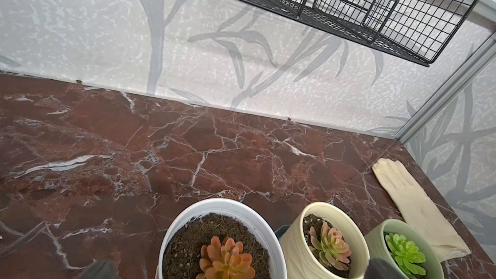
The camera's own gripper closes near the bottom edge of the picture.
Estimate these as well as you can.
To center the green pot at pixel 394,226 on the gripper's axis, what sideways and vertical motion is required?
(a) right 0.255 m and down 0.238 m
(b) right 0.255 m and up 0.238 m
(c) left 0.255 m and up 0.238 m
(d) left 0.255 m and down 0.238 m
a

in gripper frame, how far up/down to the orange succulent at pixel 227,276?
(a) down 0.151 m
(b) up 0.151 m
a

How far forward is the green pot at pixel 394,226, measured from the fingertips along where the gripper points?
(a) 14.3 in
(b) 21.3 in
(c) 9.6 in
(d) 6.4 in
c

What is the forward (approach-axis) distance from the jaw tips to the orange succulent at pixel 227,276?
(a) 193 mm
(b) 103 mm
b

